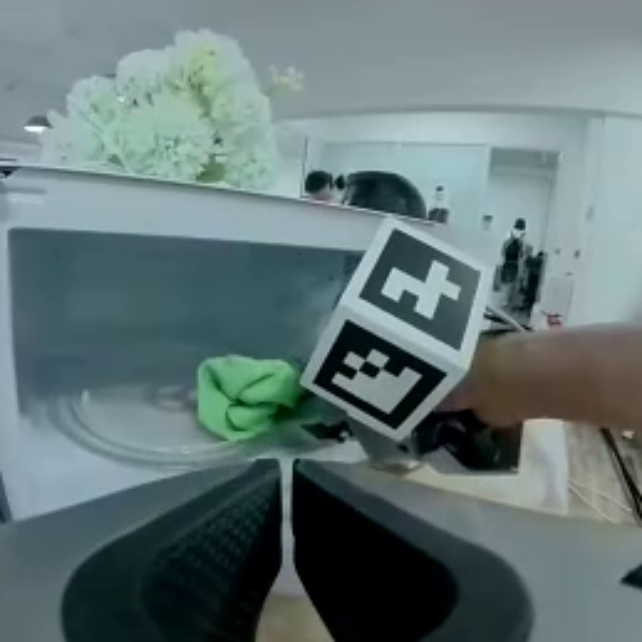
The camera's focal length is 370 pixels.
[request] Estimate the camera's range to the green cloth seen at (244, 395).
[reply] ~275 millimeters.
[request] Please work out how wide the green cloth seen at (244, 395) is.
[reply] ~82 millimeters.
